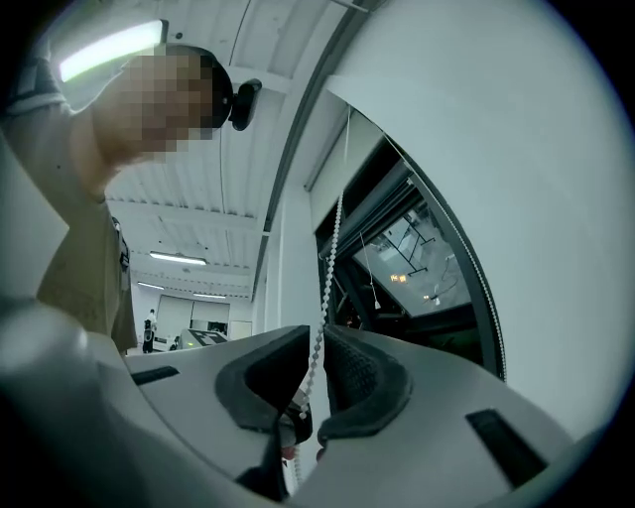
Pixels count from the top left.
Query: what is distance of pixel [293, 293] to the camera
(A) 4.8 ft
(B) 2.7 ft
(C) 8.6 ft
(D) 15.4 ft
Result: B
Query: what is distance of pixel [316, 296] to the camera
(A) 6.1 ft
(B) 2.9 ft
Result: B
Query: what is distance of pixel [208, 230] to the camera
(A) 7.3 ft
(B) 3.6 ft
(C) 0.9 ft
(D) 1.8 ft
Result: A
Query: what is distance of pixel [188, 302] to the camera
(A) 17.3 ft
(B) 8.2 ft
Result: A
Query: what is distance of pixel [217, 199] to the camera
(A) 53.3 ft
(B) 12.0 ft
(C) 25.2 ft
(D) 5.7 ft
Result: D
